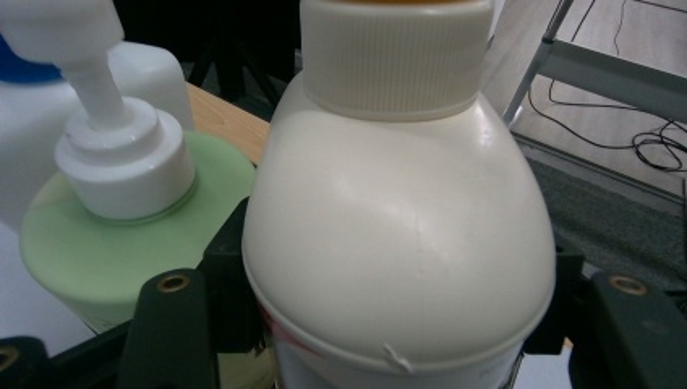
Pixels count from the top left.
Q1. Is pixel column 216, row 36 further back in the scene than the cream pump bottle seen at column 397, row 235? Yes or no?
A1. yes

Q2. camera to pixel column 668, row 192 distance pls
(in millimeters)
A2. approximately 1360 mm

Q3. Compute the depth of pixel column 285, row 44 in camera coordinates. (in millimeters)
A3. approximately 1507 mm

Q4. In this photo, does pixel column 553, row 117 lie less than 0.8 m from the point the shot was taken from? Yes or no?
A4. no

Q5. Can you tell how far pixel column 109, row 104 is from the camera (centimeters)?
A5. approximately 9.6 cm

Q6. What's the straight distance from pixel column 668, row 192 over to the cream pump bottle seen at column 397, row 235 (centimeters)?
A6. approximately 181.0 cm

